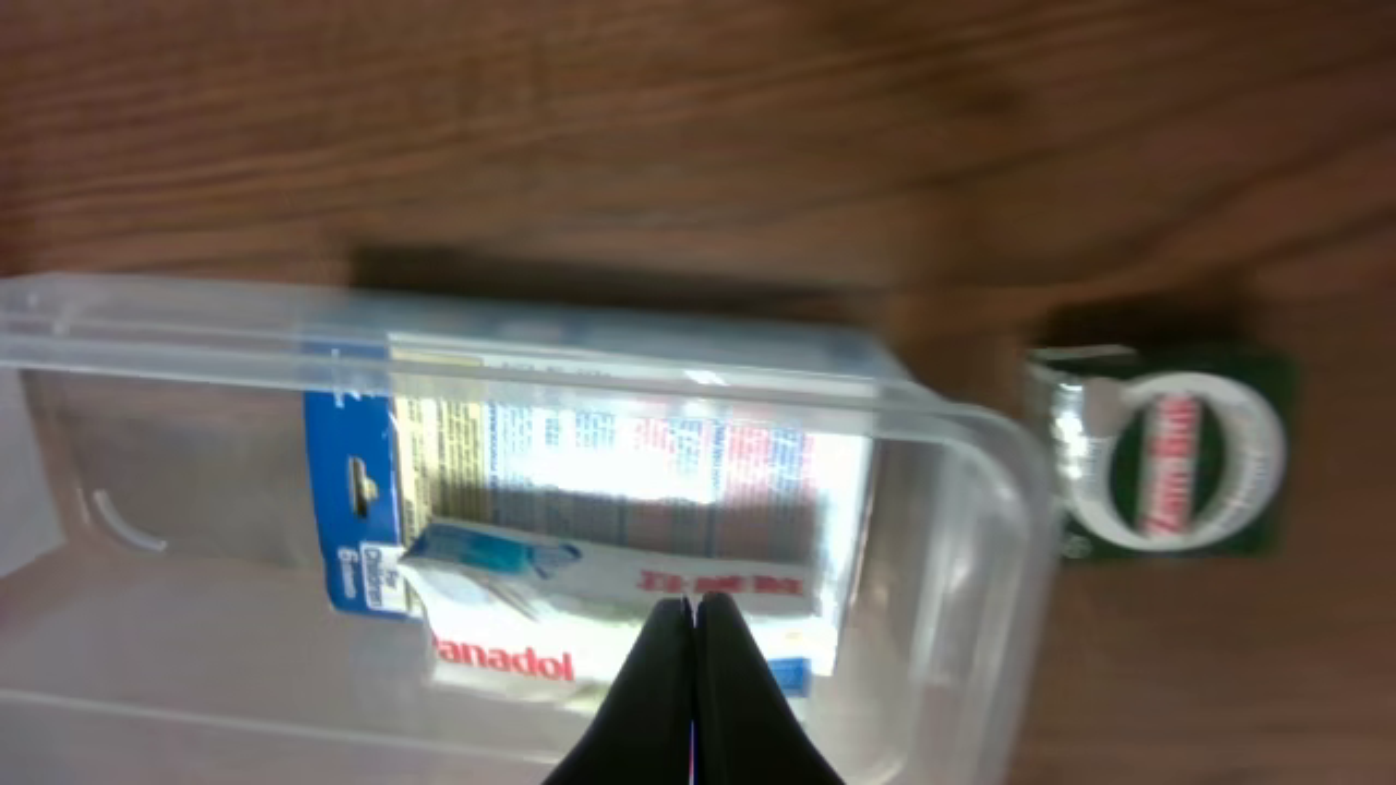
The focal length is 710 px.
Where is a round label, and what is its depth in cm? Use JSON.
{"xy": [1170, 395], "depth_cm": 19.3}
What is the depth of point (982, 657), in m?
0.258
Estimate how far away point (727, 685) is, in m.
0.068
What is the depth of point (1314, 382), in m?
0.214
